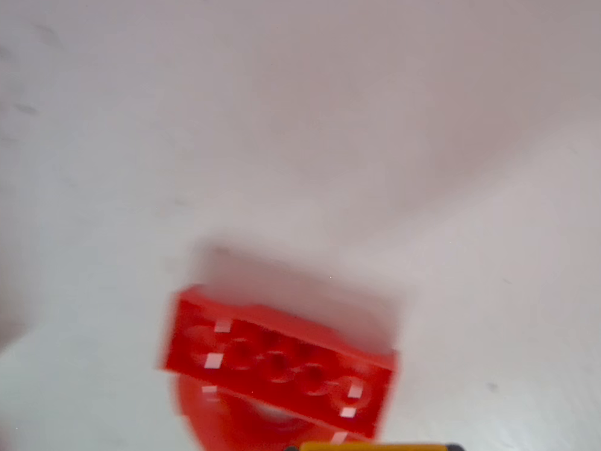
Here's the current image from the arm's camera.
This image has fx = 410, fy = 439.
Less than 24 centimetres between the lens and the spot at (558, 91)?
Answer:
Yes.
Distance of the spot at (35, 123) from the lens? A rough figure will do. Don't use digits.
Answer:
Twenty-two centimetres.
What distance separates the spot at (223, 132) from the camera? A rough figure will do. Don't use digits.
Answer:
Twenty centimetres.
Measure the straight-line distance from the spot at (556, 391) to the spot at (120, 71). A rough figure will do. Don't use digits.
Answer:
Twenty-five centimetres.
What distance separates the spot at (120, 71) from the camera? A rough figure will do. Don't use digits.
Answer:
Twenty-one centimetres.
please estimate depth for the spot at (571, 365)
A rough figure will do. Don't use digits.
Answer:
Sixteen centimetres.
How far is the spot at (556, 391) from where the picture was taken? A rough figure will do. Don't use digits.
Answer:
Seventeen centimetres.
